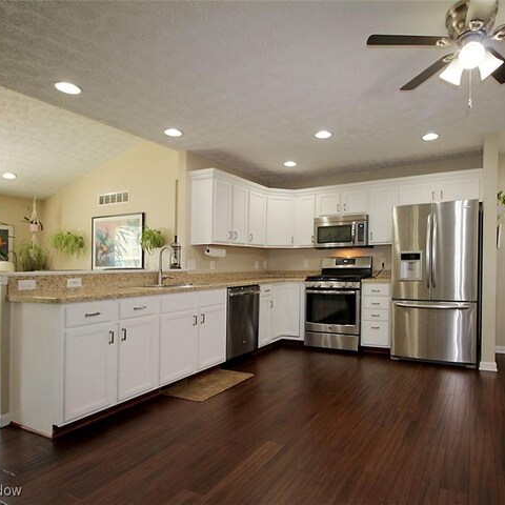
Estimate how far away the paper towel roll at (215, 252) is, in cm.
460.2
